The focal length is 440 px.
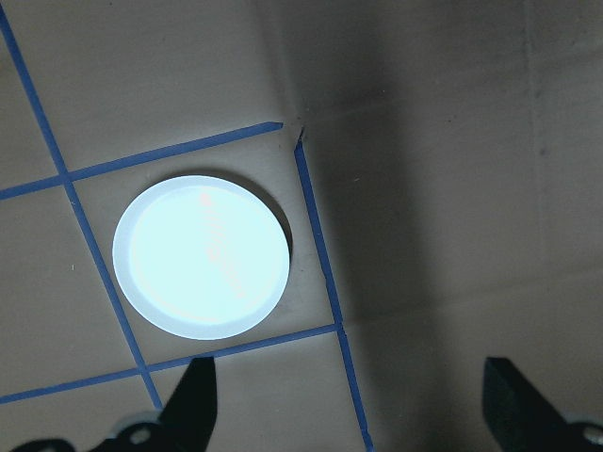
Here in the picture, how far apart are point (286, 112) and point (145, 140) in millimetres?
144

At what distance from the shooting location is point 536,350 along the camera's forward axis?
509 mm

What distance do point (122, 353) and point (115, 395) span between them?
0.062 m

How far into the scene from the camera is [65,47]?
0.408m

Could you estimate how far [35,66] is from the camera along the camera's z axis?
1.356 ft

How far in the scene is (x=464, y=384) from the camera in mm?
522

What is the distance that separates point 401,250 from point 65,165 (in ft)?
1.179

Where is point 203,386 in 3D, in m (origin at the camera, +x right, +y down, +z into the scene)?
(-0.030, 0.047, 0.128)

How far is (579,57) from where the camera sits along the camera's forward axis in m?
0.412

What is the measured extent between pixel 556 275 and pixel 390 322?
0.189 m

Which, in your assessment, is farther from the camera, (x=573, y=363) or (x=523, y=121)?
(x=573, y=363)

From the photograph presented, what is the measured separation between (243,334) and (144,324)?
0.370 feet

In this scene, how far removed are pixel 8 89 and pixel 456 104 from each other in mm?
435

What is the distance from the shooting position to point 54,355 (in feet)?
1.667

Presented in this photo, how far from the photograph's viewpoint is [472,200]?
454mm

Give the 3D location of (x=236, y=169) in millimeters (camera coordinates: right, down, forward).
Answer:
(-70, -58, 443)

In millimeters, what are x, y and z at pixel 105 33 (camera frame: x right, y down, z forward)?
(-186, -180, 405)

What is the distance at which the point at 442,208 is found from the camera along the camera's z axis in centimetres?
45.7

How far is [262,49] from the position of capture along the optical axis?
40.9cm

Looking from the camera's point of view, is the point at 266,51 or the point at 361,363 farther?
the point at 361,363

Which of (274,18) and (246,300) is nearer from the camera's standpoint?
(274,18)
